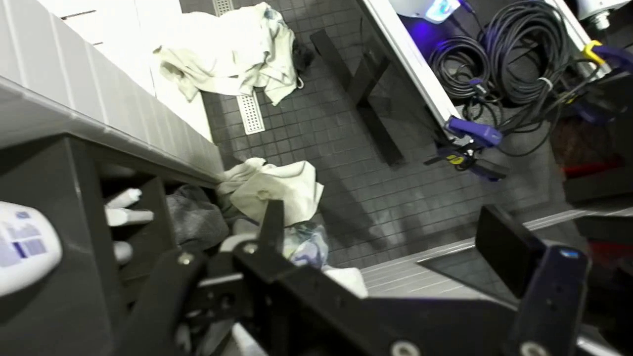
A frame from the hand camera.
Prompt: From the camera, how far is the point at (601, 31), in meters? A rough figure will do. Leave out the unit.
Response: 0.64

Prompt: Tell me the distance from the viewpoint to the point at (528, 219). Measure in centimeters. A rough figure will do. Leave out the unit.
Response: 145

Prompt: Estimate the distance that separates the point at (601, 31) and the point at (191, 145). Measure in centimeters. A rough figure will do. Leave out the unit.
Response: 102

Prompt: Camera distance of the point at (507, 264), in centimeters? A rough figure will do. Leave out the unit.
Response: 14

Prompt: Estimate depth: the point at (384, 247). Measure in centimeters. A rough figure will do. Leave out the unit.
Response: 143

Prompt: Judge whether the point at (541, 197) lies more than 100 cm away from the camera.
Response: Yes.

